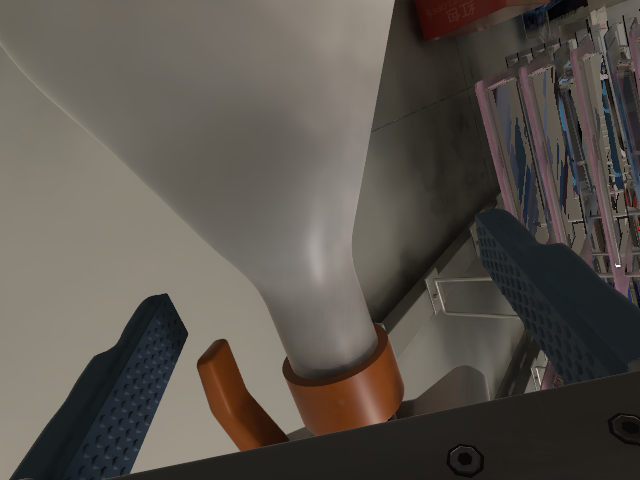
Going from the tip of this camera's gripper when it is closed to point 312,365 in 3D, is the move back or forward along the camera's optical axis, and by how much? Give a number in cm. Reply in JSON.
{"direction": "back", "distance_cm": 3.8}

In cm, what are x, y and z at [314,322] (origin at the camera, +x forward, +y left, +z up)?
(11.2, 0.1, -2.1)

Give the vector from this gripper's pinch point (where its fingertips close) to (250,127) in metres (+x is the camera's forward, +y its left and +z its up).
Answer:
(-0.063, 0.015, 0.037)

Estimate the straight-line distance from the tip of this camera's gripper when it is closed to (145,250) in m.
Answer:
0.230

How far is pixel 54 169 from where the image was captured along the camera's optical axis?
29.5cm

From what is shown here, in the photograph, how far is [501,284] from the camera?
132 millimetres

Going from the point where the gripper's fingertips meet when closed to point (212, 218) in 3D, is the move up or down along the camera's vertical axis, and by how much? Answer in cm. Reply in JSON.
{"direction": "up", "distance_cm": 1.9}

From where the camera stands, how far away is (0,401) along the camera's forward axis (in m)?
0.261

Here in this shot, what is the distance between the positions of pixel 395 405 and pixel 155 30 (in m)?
0.109

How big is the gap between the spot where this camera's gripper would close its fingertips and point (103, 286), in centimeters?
22.4

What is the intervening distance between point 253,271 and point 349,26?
0.059m

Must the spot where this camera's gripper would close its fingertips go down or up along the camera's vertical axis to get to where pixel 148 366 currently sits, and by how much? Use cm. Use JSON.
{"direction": "down", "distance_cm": 2.5}

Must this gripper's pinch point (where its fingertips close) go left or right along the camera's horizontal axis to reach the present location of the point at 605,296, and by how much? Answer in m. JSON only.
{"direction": "right", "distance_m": 0.061}

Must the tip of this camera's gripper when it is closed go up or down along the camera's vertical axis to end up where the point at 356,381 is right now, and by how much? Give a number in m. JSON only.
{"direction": "down", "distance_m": 0.024}

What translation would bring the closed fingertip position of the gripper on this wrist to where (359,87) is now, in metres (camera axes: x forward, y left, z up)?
(-0.062, -0.008, 0.046)

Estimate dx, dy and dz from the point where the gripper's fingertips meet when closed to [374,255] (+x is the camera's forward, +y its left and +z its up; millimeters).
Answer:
(280, -54, -2)

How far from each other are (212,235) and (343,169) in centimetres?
3.6

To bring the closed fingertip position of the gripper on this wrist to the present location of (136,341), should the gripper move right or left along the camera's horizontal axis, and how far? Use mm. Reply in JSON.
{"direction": "left", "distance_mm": 57}

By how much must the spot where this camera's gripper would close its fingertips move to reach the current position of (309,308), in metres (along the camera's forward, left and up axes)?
(-0.044, 0.003, -0.004)

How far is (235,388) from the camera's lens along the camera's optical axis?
144 millimetres
